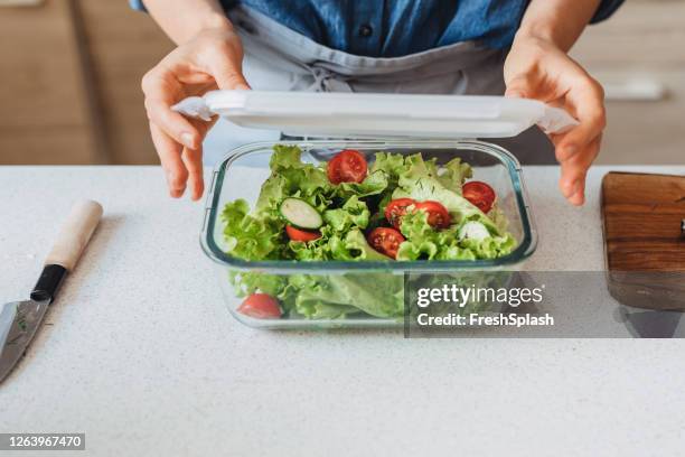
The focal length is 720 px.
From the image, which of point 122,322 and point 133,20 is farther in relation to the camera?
point 133,20

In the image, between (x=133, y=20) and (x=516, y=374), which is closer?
(x=516, y=374)

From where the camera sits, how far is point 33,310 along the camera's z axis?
30.5 inches

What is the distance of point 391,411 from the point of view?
688 millimetres

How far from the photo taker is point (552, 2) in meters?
0.98

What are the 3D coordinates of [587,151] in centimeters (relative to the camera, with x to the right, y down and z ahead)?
(27, -9, 81)

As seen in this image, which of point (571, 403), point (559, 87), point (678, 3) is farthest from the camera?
point (678, 3)

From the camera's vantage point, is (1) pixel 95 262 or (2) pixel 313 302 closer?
(2) pixel 313 302

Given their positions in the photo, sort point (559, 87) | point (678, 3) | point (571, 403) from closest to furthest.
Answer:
point (571, 403), point (559, 87), point (678, 3)

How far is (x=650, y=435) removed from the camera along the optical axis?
0.67 m

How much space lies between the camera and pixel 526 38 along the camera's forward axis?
0.90 meters

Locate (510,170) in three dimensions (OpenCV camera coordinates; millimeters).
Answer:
(192, -66, 823)

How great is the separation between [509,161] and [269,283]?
324 mm

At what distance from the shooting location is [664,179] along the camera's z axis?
3.10ft

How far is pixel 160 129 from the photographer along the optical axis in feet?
2.64

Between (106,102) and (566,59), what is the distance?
4.90ft

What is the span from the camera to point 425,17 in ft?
3.41

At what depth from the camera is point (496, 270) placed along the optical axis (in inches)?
27.2

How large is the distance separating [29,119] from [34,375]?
4.68 feet

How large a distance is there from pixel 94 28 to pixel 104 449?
1471 millimetres

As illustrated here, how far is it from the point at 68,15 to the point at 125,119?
34 cm

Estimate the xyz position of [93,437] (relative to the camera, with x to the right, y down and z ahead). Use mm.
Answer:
(-229, 192, 665)

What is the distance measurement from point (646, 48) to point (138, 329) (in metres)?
1.55
